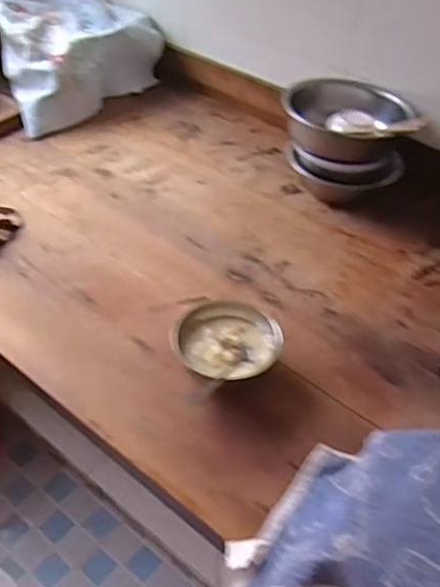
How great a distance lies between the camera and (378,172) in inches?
45.39

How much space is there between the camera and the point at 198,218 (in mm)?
1170

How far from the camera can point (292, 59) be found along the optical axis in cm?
142.4

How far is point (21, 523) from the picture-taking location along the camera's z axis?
1.445 metres

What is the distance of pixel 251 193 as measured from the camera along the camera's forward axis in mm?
1237

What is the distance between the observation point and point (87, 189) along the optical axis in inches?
47.62

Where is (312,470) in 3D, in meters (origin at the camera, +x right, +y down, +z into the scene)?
(0.121, 0.233, 0.777)

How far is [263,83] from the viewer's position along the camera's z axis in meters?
1.449

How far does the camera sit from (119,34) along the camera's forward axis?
1393mm

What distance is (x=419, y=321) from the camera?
0.968 metres

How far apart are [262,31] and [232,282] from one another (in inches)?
28.23

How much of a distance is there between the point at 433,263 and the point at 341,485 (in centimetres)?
49.8

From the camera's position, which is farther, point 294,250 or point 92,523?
point 92,523

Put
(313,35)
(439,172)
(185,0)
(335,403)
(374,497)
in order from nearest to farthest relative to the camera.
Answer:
(374,497)
(335,403)
(439,172)
(313,35)
(185,0)

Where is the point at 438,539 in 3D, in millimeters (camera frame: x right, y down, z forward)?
(213, 240, 570)

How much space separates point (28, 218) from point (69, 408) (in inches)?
17.72

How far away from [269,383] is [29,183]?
2.205 feet

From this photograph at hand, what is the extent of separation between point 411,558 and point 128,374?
486 mm

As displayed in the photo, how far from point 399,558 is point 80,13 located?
4.555 ft

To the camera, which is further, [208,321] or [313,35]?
[313,35]

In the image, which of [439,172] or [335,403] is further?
[439,172]

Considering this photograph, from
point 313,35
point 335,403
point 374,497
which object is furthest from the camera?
point 313,35

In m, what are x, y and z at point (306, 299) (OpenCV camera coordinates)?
(0.146, 0.011, 1.008)
